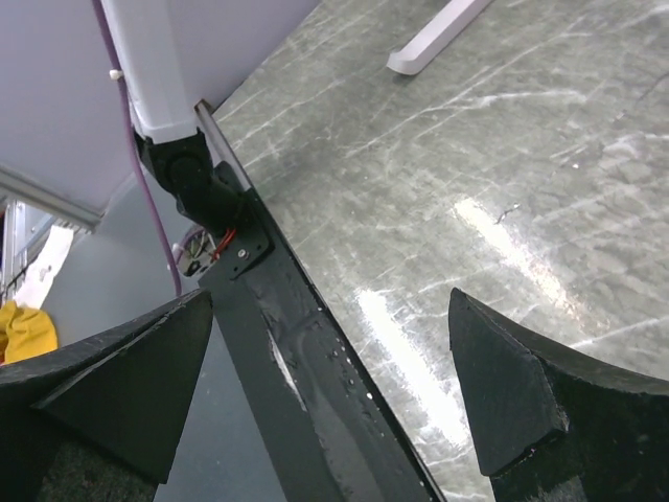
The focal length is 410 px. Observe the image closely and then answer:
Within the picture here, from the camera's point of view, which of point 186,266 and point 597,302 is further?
point 186,266

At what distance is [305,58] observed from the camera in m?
0.623

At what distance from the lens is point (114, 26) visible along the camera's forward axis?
14.22 inches

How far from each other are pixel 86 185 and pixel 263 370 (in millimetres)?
538

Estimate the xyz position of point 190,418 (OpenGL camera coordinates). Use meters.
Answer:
(-0.169, -0.190, -0.456)

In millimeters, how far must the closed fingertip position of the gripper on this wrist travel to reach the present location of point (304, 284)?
302

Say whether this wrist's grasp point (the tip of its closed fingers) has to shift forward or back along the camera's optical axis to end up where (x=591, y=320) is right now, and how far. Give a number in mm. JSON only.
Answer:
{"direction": "forward", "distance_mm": 150}

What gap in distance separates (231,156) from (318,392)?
38.7cm

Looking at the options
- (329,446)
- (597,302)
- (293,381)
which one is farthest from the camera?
(293,381)

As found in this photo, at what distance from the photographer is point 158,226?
603 mm

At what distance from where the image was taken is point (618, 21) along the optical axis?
38.2cm

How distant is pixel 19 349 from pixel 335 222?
1.901 feet

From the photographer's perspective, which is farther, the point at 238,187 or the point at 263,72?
the point at 263,72

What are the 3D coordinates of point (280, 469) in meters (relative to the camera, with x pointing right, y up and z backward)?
(-0.056, -0.201, -0.373)

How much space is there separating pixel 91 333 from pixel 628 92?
735 millimetres

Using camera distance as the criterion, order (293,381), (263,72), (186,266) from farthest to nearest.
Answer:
(263,72), (186,266), (293,381)

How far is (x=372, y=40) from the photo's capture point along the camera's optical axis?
55.8 cm

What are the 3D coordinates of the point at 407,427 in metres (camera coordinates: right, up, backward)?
(0.053, -0.146, -0.336)

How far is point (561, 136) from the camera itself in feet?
1.201

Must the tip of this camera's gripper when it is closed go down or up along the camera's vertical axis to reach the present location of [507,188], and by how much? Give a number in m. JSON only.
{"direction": "up", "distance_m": 0.073}

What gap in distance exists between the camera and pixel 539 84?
0.398 metres

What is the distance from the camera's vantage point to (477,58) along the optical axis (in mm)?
452

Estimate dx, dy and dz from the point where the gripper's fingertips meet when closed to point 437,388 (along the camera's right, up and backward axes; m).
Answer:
(0.083, -0.096, -0.186)

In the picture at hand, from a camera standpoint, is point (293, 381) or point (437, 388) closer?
point (437, 388)

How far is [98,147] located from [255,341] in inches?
19.44

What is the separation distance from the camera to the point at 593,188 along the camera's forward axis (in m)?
0.334

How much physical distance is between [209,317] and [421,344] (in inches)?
9.71
